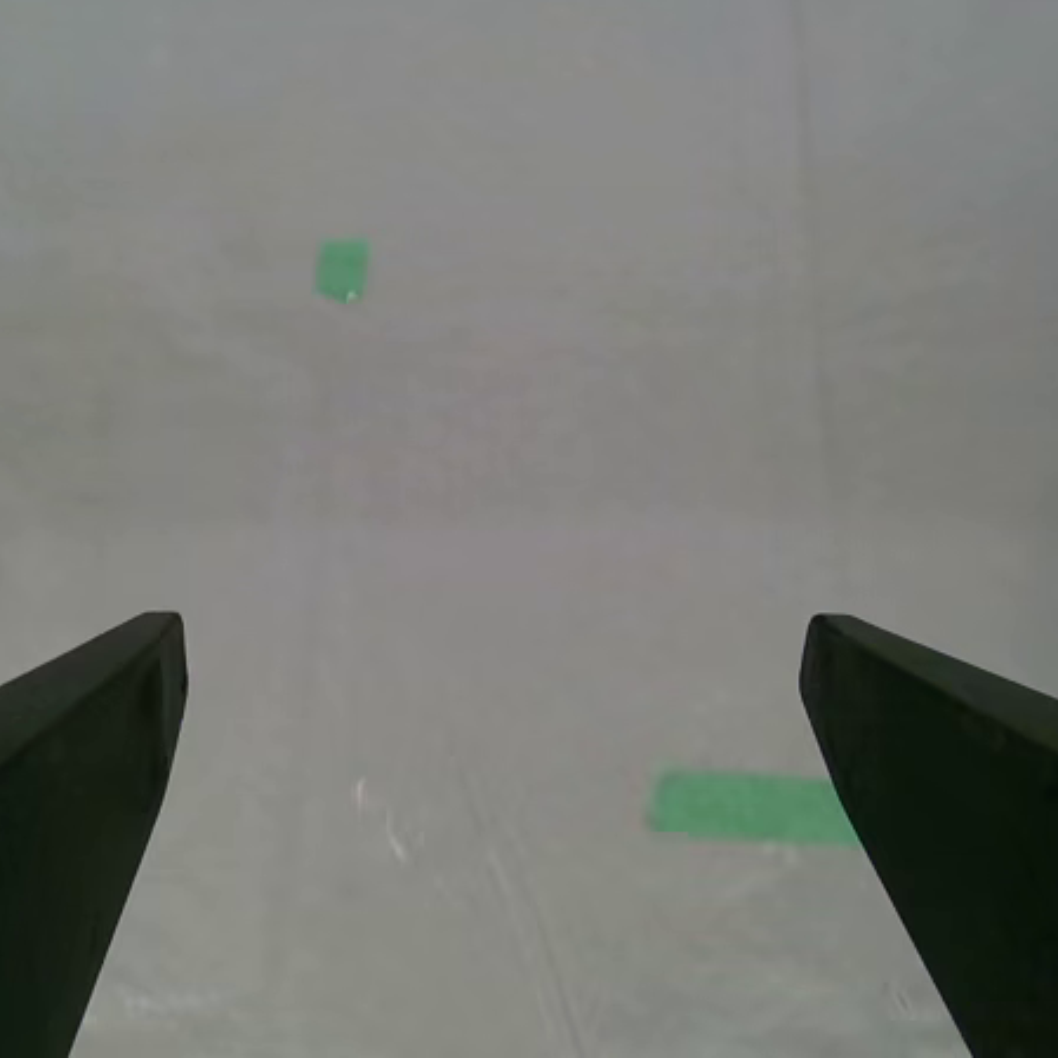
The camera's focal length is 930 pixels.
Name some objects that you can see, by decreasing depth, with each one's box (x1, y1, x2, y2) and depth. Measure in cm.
- green tape strip: [316, 238, 370, 302]; 34.9 cm
- green tape strip: [648, 771, 860, 846]; 27.6 cm

